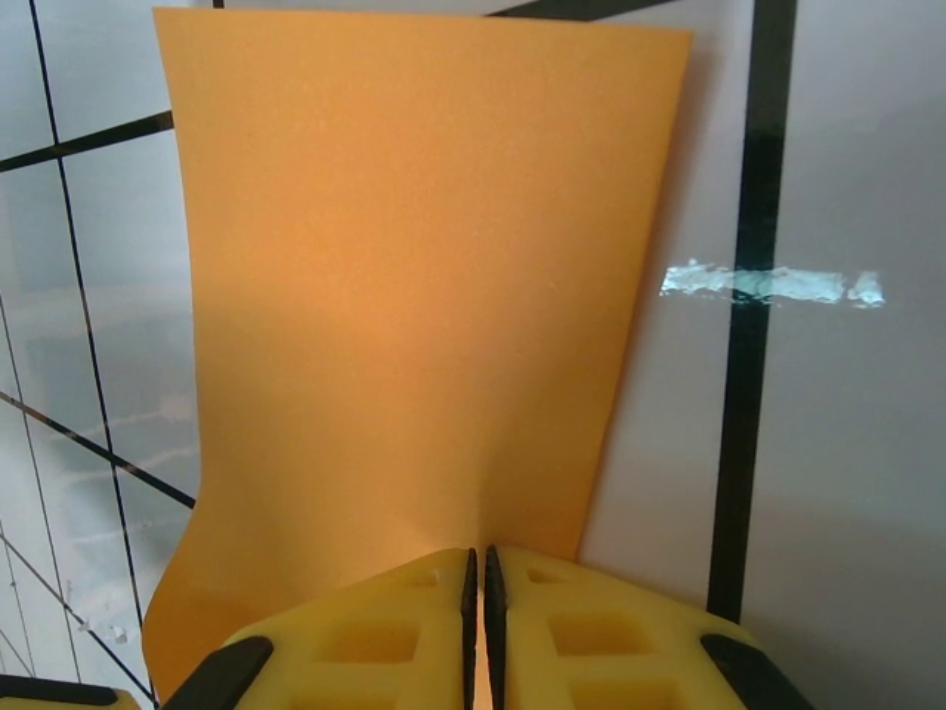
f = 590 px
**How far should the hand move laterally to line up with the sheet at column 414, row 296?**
That's 1.1 cm to the left.

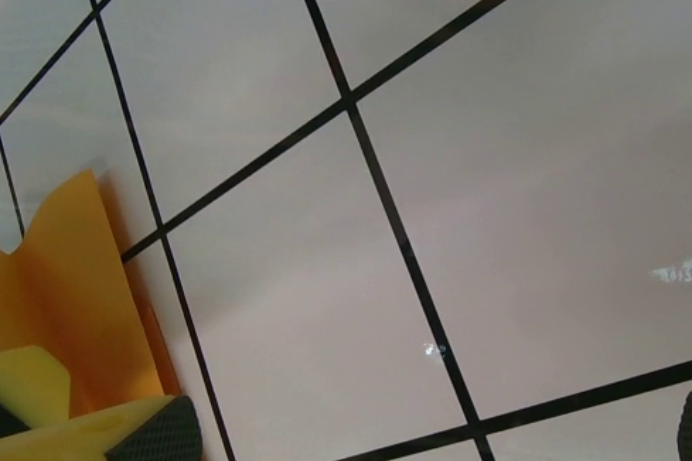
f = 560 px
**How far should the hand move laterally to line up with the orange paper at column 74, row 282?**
That's 15.1 cm to the left.

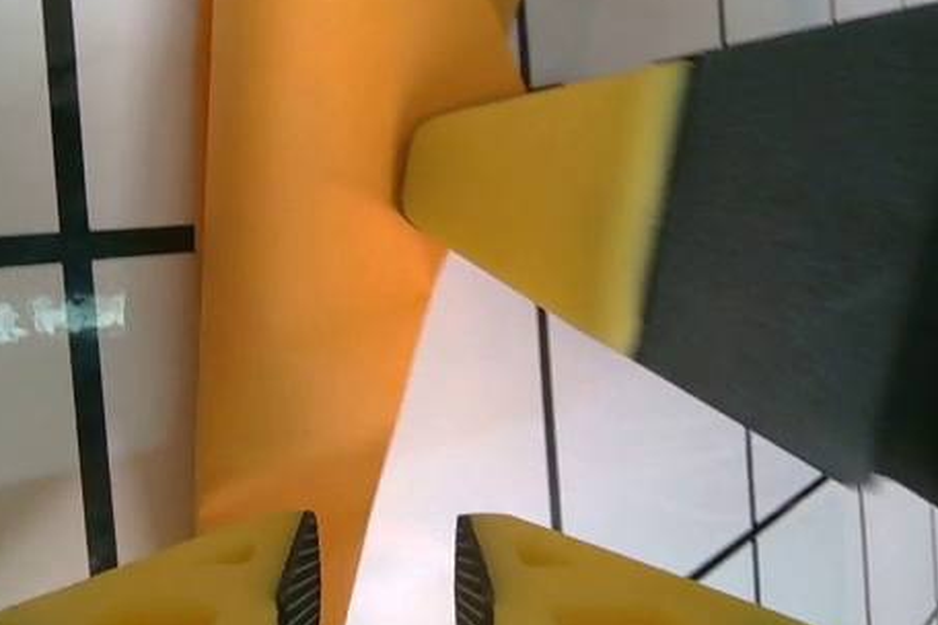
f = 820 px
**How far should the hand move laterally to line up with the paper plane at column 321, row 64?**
That's 1.0 cm to the left.

